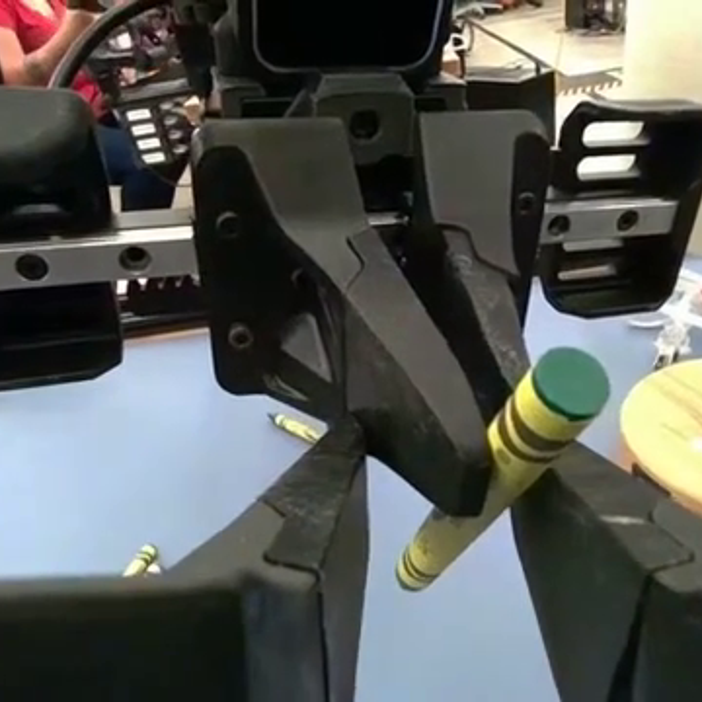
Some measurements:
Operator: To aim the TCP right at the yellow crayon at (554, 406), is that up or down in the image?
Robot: Up
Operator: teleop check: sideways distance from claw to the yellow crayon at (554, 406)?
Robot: 0.9 centimeters right
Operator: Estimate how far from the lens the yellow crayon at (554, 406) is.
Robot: 7.0 centimeters
